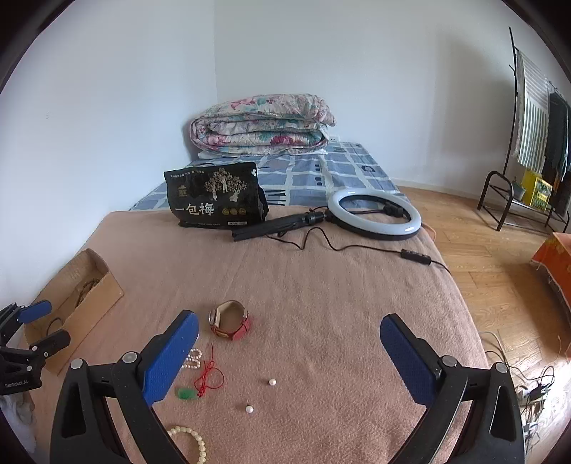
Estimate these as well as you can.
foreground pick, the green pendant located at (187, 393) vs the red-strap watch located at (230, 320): the green pendant
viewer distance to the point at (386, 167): 1485 millimeters
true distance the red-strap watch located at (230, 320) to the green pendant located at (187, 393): 129 millimeters
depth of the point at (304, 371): 243 millimeters
